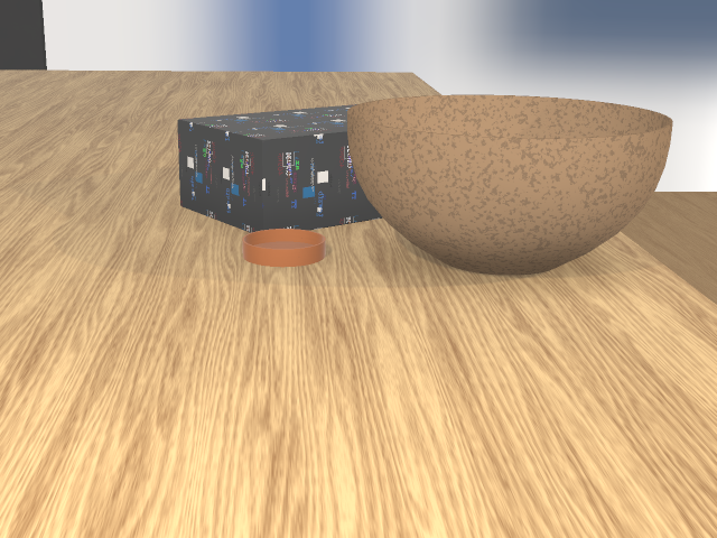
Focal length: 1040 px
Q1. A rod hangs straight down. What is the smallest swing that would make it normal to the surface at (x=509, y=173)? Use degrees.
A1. 83°

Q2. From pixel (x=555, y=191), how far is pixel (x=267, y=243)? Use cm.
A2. 22.9 centimeters

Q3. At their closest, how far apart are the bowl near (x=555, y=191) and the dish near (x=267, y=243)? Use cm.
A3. 4.2 centimeters

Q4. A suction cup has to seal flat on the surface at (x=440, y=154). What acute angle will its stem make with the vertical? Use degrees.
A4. 88°

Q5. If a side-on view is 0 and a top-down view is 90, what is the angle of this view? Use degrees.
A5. 16°

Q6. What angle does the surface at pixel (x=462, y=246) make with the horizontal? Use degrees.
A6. 43°

